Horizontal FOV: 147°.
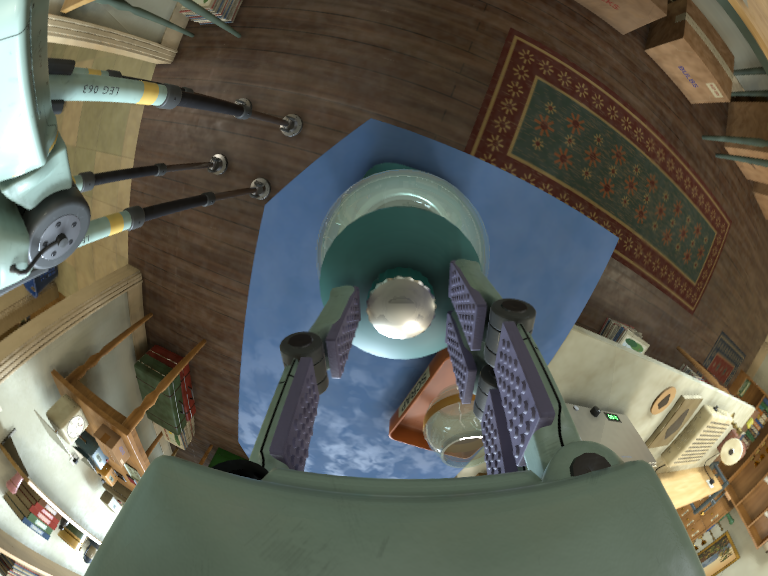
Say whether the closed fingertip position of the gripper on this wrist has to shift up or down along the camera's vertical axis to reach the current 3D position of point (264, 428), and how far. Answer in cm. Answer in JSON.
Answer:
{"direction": "down", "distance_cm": 2.2}

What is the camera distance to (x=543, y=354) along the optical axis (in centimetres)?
42.9

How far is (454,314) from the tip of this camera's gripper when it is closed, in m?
0.03

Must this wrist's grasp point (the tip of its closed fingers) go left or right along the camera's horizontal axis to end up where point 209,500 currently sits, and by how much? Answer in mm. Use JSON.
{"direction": "left", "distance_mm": 32}

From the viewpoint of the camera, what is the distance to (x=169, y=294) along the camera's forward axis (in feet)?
4.66

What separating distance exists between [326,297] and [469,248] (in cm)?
7.9

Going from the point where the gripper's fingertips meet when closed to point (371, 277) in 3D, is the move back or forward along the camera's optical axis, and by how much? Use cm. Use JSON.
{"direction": "forward", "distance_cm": 1.8}

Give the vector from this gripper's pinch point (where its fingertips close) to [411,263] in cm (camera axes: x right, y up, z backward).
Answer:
(0.5, 2.6, -1.4)

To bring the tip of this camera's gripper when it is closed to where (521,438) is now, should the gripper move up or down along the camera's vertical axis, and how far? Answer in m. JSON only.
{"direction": "down", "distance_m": 0.018}

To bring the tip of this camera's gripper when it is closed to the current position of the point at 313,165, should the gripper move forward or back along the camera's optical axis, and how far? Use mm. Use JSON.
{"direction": "forward", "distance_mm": 213}

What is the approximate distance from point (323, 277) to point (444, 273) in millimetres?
63

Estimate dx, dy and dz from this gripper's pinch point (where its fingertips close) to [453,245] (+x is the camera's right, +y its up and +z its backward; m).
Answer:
(0.025, 0.035, -0.013)

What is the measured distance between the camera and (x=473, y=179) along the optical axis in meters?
0.34

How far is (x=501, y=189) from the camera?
34.0 cm

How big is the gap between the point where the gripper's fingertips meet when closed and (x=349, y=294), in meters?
0.03

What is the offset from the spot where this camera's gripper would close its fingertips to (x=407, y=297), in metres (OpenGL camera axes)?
(0.002, 0.010, -0.001)

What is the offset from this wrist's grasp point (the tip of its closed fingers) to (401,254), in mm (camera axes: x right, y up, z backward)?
(0, 30, -13)

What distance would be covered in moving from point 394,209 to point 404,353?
0.265ft

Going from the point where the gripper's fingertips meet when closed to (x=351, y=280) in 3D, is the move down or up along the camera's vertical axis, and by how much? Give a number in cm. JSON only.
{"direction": "up", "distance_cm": 1.8}

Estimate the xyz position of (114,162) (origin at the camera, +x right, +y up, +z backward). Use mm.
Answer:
(-1556, 725, -1120)
